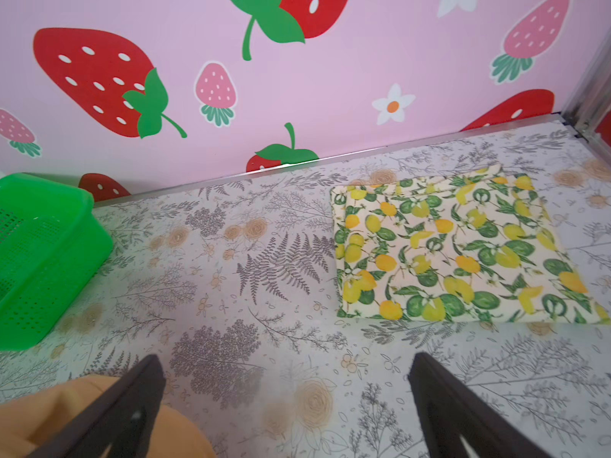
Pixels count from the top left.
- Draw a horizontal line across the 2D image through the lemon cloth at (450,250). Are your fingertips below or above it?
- The fingertips appear below the lemon cloth at (450,250) in the 2D image.
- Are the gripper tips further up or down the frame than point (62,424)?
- In the frame, the gripper tips appear further up.
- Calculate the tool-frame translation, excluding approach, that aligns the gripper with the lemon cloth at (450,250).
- The gripper should go 187 millimeters to the right and 70 millimeters down.
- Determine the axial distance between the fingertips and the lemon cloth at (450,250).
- That'd be 193 millimeters.
